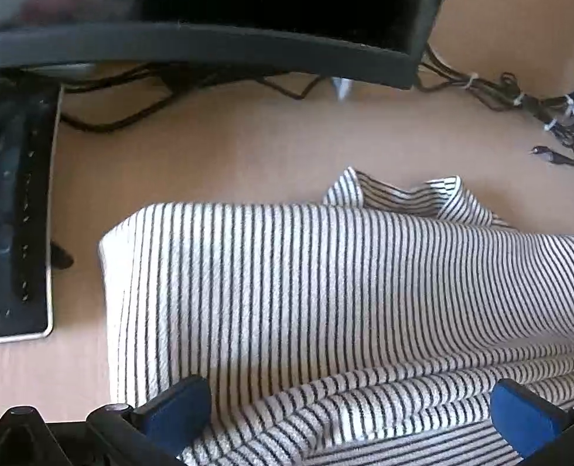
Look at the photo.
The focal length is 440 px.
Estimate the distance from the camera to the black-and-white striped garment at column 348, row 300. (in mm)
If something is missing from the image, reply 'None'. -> 169 millimeters
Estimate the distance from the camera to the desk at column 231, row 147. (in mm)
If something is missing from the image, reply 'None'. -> 277 millimeters
